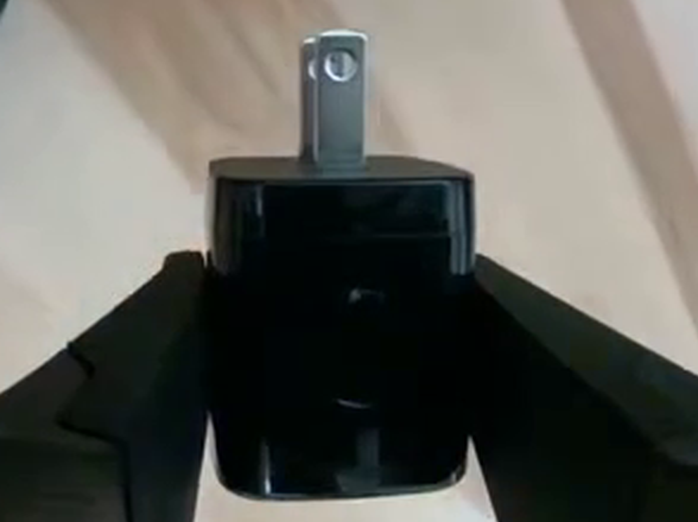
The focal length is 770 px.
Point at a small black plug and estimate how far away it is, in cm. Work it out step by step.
Position in the image: (343, 316)
Edges: (341, 32), (341, 497)
Size in the image = 497 − 32 = 465 px
Actual size ≈ 5.5 cm
Depth = focal length × actual size / size in the image = 770 × 5.5 / 465 = 9.1 cm
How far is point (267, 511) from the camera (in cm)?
22.3
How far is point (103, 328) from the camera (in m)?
0.081
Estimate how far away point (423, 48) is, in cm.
16.8
